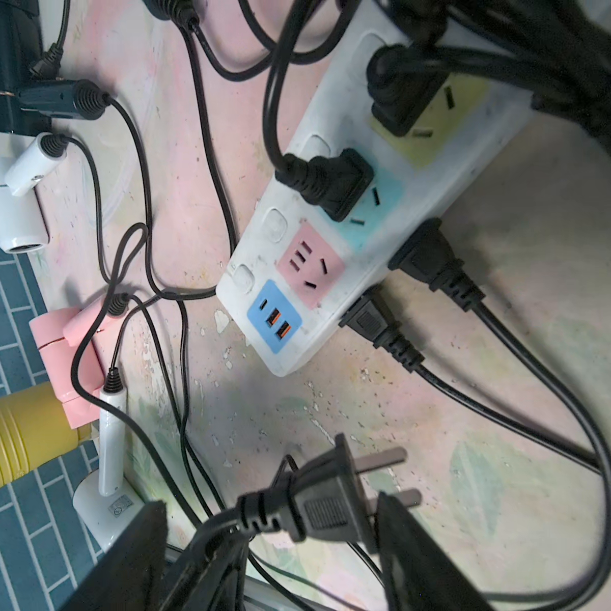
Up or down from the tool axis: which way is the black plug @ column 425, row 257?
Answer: In the gripper's own frame, pointing straight at the black plug @ column 425, row 257 requires the gripper to move up.
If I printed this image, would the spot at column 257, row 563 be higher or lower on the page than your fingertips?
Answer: The spot at column 257, row 563 is lower in the image.
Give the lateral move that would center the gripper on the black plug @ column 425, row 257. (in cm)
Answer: The lateral offset of the black plug @ column 425, row 257 from the gripper fingertips is 7.4 centimeters to the right.
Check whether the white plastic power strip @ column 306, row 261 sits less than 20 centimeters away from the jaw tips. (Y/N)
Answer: Y.
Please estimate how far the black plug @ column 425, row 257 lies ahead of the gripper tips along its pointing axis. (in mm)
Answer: The approach-axis offset between the TCP and the black plug @ column 425, row 257 is 89 millimeters.
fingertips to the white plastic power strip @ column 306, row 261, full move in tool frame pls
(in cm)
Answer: Using the gripper's own axes, the move from the fingertips to the white plastic power strip @ column 306, row 261 is 2.4 centimeters to the right, 2.7 centimeters up and 12.1 centimeters forward.
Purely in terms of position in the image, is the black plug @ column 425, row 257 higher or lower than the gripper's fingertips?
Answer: In the image, the black plug @ column 425, row 257 appears higher than the gripper's fingertips.
